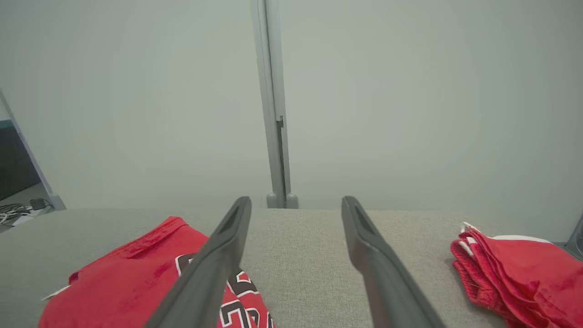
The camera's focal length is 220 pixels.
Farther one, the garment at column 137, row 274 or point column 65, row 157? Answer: Point column 65, row 157 is deeper.
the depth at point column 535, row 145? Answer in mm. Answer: It's roughly 597 mm from the lens.
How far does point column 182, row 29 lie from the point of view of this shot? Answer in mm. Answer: Roughly 607 mm.
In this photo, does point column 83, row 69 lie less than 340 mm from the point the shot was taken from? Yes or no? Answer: no
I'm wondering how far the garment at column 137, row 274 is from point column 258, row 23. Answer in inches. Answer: Around 24.6 in.
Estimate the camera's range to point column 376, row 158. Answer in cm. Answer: It's about 68.3 cm away.
